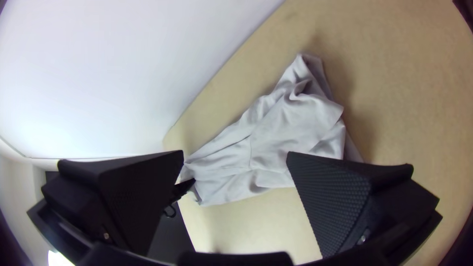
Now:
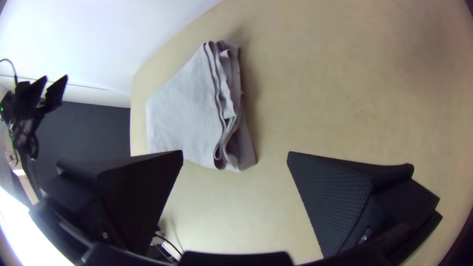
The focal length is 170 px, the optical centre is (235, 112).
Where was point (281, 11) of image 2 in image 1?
[258, 83]
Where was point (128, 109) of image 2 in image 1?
hidden
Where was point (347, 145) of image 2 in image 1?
hidden
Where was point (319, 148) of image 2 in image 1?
hidden
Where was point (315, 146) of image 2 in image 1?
hidden
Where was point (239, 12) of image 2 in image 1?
[230, 86]
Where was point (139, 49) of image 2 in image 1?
[162, 121]
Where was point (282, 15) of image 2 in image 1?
[259, 86]
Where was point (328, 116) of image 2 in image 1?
hidden
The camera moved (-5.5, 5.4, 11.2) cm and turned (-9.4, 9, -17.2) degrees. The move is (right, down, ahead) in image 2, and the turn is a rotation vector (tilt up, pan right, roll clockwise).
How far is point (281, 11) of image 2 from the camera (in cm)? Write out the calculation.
In image 1: (258, 83)
Lens distortion: too large to triangulate
Estimated depth: about 23.4 cm
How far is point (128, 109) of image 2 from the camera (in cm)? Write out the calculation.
In image 1: hidden, so can't triangulate
Estimated depth: about 152.6 cm
